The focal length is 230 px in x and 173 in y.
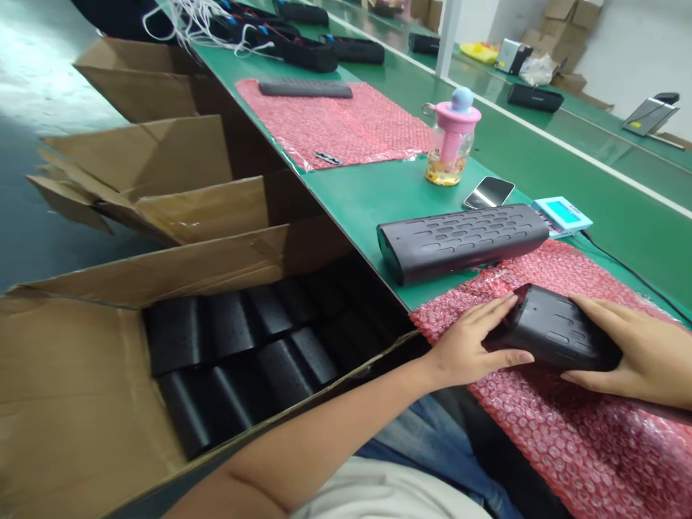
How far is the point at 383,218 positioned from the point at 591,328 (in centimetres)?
35.8

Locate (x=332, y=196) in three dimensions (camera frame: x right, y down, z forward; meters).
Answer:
(-0.022, -0.149, 0.458)

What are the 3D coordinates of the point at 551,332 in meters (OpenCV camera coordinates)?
(0.175, 0.091, 0.155)

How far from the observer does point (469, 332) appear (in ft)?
0.661

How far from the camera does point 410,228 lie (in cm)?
25.8

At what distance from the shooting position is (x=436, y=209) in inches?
15.81

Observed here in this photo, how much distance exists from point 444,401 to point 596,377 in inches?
8.82

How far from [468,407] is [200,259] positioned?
2.233ft

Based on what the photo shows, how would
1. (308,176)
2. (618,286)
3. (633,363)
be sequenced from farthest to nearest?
(308,176) > (618,286) > (633,363)

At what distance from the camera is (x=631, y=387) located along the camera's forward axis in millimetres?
104

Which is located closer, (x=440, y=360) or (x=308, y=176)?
(x=440, y=360)

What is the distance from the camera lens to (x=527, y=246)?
0.797 feet

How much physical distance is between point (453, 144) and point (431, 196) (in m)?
0.123

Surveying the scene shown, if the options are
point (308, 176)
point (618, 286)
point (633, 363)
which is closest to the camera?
point (633, 363)

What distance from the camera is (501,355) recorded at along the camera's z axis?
17.8 centimetres

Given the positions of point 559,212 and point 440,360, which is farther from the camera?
point 559,212

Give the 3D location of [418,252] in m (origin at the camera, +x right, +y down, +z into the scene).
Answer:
(0.072, -0.011, 0.240)

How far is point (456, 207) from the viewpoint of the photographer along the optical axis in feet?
1.309

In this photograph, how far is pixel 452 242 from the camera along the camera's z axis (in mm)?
239

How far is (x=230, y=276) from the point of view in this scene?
0.869m

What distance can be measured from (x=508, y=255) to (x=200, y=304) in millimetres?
853

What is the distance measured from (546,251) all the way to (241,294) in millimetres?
876
